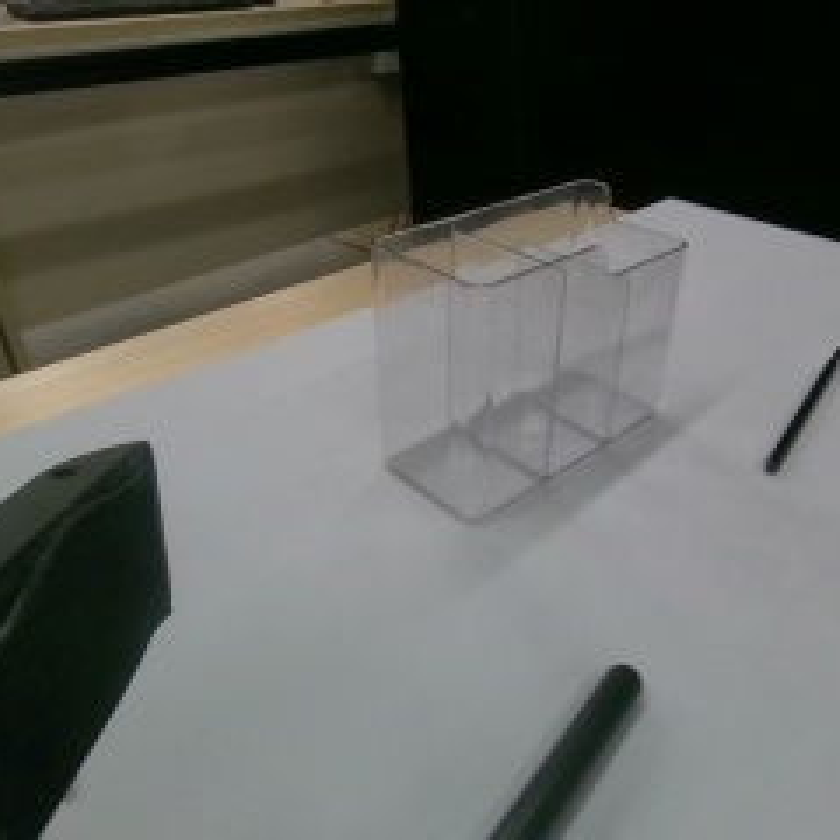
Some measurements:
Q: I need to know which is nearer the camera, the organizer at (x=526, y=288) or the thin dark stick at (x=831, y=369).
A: The organizer, by the look of it.
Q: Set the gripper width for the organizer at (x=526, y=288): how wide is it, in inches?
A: The organizer at (x=526, y=288): about 5.1 in.
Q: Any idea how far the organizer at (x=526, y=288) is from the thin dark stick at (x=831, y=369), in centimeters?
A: Straight line: 22.4 cm.
